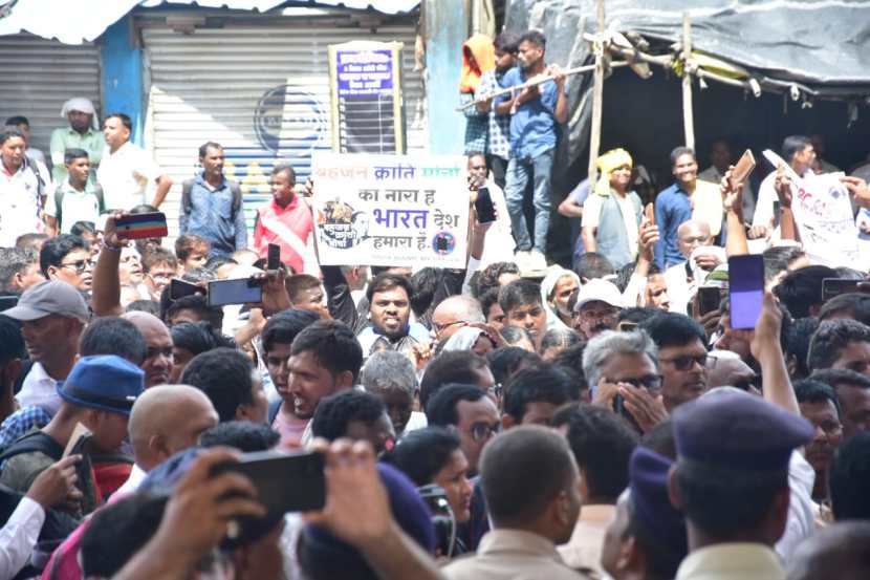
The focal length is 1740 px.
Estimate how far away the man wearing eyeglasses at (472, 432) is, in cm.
627.7
